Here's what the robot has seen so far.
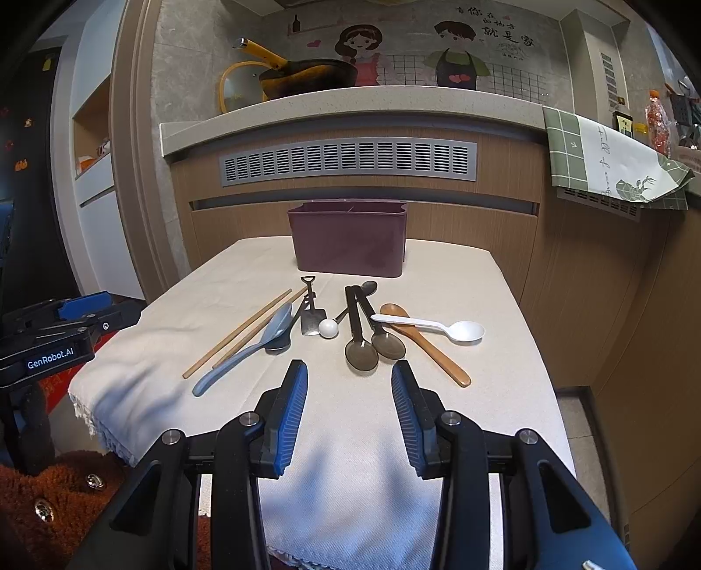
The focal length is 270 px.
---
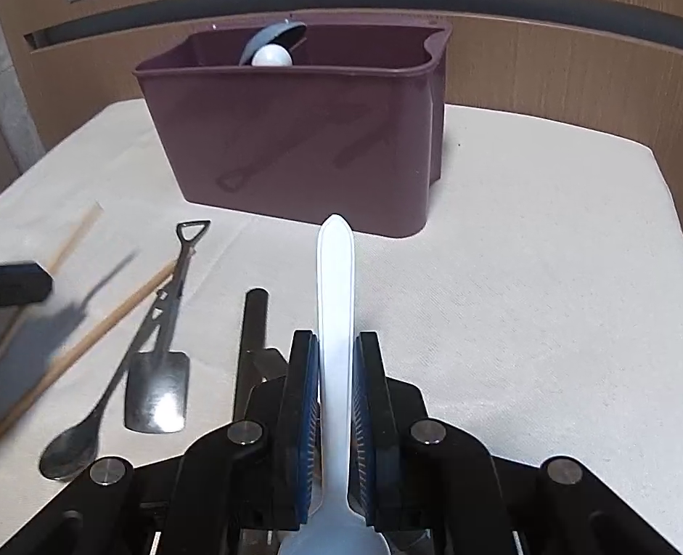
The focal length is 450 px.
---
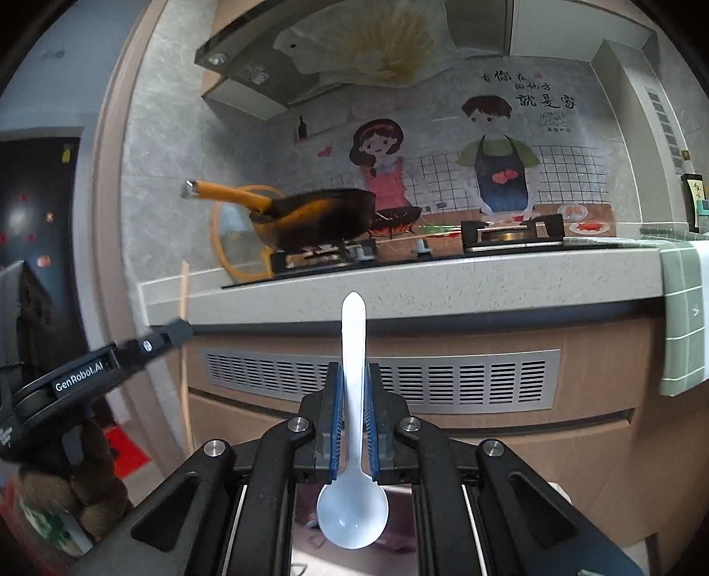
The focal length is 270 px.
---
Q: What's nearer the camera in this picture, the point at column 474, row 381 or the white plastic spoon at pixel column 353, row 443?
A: white plastic spoon at pixel column 353, row 443
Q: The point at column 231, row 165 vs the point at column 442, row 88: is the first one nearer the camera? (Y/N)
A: N
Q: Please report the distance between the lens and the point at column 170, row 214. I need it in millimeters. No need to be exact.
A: 602
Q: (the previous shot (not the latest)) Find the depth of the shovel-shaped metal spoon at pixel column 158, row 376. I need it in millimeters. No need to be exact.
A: 204
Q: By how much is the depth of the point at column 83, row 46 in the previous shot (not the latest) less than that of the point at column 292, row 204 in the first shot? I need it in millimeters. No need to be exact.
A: 143
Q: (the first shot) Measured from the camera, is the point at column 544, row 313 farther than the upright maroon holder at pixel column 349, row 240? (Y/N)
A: Y
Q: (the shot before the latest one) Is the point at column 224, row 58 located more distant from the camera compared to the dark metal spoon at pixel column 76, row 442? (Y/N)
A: Y
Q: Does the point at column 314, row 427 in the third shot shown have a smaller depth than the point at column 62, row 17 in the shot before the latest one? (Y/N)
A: Y
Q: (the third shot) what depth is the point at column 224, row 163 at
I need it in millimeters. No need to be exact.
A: 773
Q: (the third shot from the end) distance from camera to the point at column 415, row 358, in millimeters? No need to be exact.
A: 267
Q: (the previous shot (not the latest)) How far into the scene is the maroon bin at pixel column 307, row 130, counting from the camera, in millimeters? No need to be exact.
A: 225
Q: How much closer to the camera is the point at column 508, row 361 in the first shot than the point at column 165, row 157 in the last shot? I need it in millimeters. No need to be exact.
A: 315
